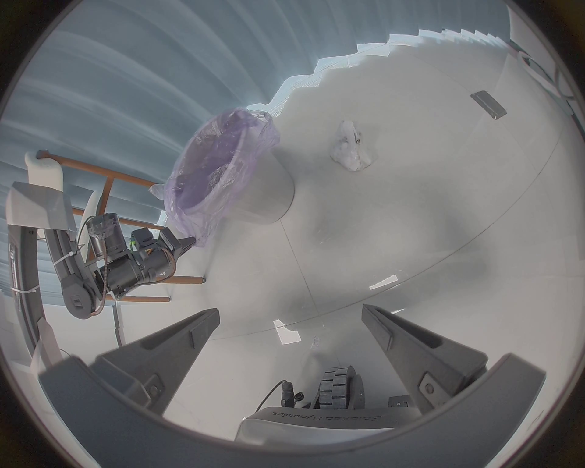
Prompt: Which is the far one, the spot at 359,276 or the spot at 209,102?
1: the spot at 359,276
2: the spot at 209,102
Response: 2: the spot at 209,102

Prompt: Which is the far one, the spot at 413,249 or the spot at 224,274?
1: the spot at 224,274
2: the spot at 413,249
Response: 1: the spot at 224,274

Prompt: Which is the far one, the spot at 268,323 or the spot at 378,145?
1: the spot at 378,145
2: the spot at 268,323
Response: 2: the spot at 268,323

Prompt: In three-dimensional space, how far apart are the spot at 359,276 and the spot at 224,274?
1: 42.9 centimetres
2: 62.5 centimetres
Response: 1: 42.9 centimetres

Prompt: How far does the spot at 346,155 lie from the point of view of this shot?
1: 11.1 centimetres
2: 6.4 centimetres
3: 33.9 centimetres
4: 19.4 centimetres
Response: 3: 33.9 centimetres

